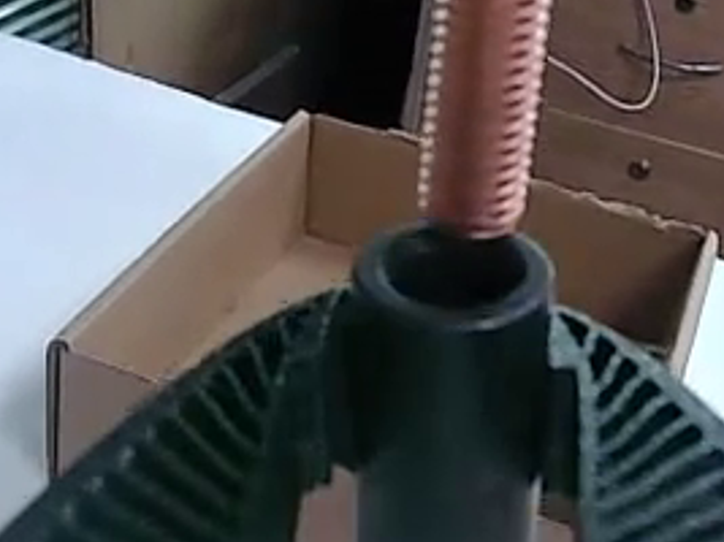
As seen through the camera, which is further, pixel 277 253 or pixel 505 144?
pixel 277 253

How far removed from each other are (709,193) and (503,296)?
1132 mm

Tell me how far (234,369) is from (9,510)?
9.62 inches

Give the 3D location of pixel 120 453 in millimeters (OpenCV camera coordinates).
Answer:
(-20, 15, 109)

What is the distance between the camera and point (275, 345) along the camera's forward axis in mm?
126

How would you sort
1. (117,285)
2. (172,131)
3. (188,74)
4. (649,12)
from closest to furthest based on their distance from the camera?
(117,285) → (172,131) → (649,12) → (188,74)

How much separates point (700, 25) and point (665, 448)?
1.077m

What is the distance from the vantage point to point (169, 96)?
55.8 centimetres

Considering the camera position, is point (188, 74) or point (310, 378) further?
point (188, 74)

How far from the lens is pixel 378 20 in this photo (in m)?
1.835

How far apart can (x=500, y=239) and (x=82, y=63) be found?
48.1 cm

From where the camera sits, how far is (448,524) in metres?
0.130

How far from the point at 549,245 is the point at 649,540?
33.7 cm

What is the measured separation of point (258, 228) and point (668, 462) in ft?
1.066

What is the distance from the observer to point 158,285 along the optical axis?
1.201 feet

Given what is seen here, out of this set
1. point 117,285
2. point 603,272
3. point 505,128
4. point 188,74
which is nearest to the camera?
point 505,128

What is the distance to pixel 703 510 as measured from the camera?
0.097m

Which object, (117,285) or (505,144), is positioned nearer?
(505,144)

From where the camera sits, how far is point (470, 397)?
122 mm

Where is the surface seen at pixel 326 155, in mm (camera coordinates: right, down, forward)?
(-13, -42, 447)

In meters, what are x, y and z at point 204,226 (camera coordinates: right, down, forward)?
(-0.048, -0.014, 0.381)

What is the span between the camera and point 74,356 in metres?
0.324

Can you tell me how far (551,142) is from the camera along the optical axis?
4.066 ft
